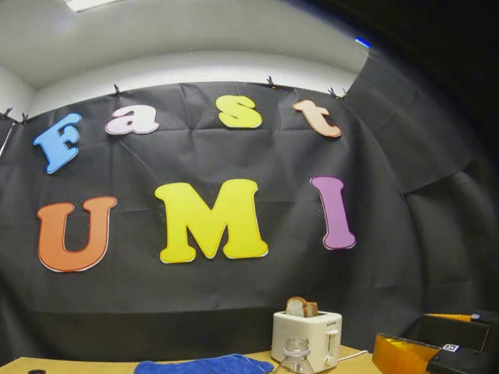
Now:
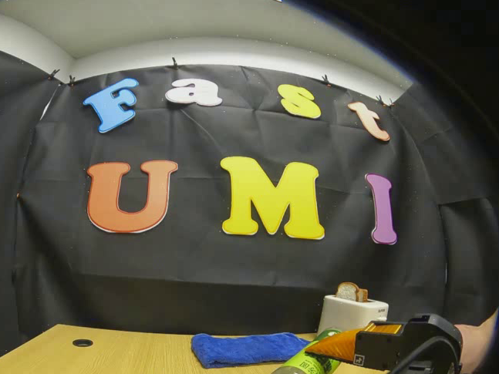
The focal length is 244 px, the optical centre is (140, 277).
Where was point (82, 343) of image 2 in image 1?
[36, 373]
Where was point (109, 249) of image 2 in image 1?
[59, 288]
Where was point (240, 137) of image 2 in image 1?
[175, 162]
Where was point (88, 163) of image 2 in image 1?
[37, 205]
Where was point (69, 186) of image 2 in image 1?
[21, 229]
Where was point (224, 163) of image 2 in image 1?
[158, 192]
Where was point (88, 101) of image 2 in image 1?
[37, 141]
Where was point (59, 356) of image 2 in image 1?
out of view
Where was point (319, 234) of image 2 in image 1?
[262, 250]
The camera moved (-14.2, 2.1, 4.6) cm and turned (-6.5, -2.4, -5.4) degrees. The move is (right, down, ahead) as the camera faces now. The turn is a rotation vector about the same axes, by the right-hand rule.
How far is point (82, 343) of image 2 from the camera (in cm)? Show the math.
In image 1: (36, 373)
Lens distortion: too large to triangulate
Depth by eye: about 58.6 cm
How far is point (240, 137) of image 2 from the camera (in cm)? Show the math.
In image 1: (175, 162)
Lens distortion: too large to triangulate
Depth by eye: about 65.4 cm
